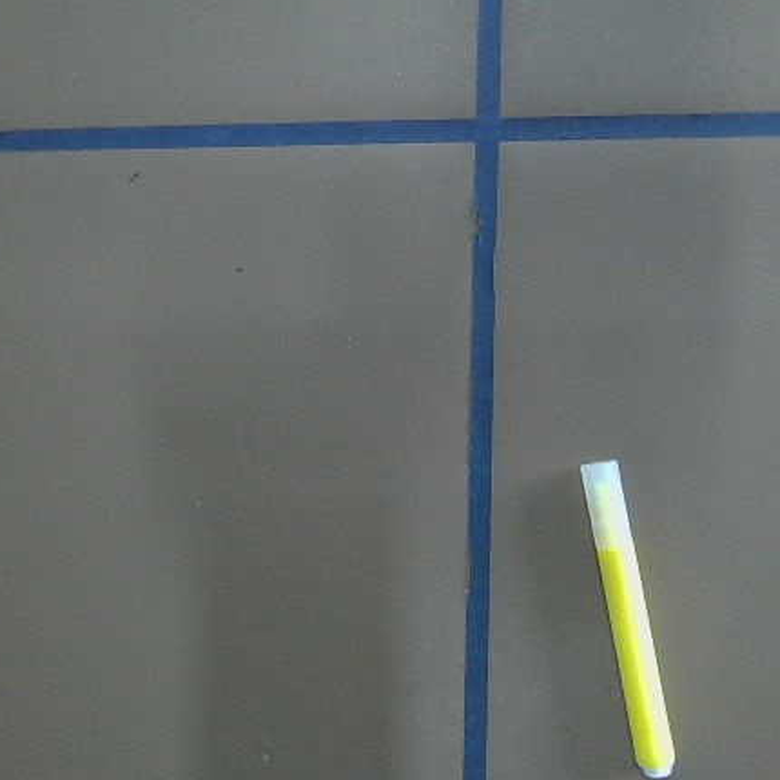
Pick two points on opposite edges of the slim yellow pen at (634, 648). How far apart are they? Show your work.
Physical span ≈ 13.0 cm
Edges: (600, 463), (659, 777)
Span in the image = √((659 − 600)² + (777 − 463)²) = 319 px
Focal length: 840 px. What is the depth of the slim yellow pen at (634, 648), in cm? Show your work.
Depth = focal length × physical span ÷ span in the image = 840 × 13.0 ÷ 319 = 34.2 cm
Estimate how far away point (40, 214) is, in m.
0.385
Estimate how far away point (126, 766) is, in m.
0.380
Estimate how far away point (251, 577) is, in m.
0.374
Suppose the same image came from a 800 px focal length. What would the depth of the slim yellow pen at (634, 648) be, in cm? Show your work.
Depth = focal length × physical span ÷ span in the image = 800 × 13.0 ÷ 319 = 32.6 cm
